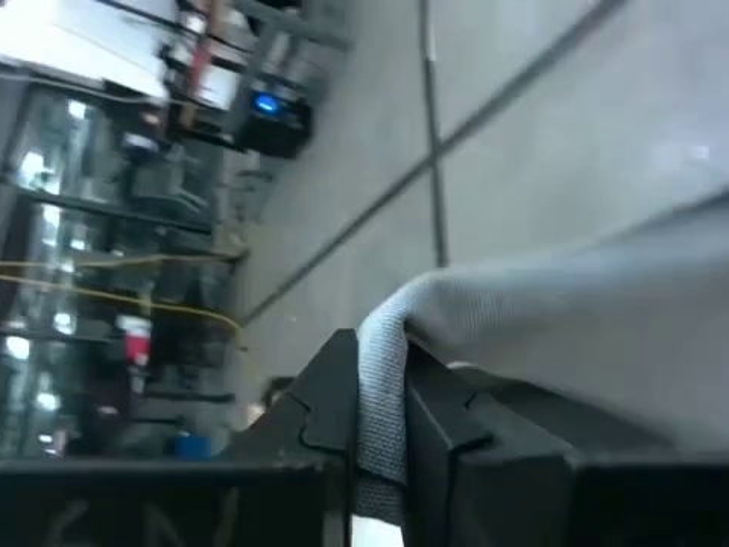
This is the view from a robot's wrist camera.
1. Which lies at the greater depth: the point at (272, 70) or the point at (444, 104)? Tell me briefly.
That's the point at (272, 70).
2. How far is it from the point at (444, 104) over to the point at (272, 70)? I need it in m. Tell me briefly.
I'd say 1.75 metres.
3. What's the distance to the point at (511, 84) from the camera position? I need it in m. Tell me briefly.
1.62 metres.
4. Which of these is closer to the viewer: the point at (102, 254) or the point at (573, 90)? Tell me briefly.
The point at (573, 90), by the look of it.
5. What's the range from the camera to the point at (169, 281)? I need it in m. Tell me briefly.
Somewhere near 4.13 metres.
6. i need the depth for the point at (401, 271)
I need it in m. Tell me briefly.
The depth is 2.03 metres.
